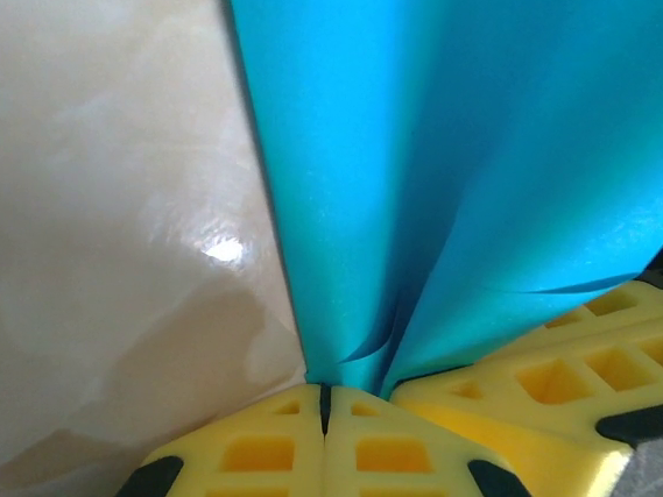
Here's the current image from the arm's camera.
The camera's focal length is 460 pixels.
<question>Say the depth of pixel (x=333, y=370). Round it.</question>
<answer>~9 cm.</answer>
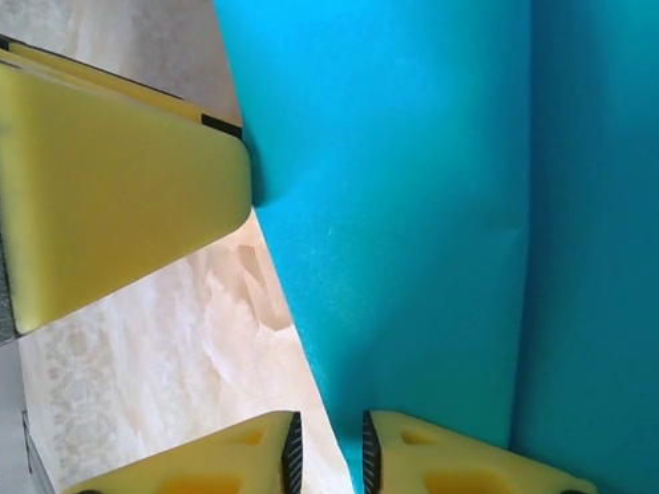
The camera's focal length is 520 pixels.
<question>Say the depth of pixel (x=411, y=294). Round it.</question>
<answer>~8 cm.</answer>
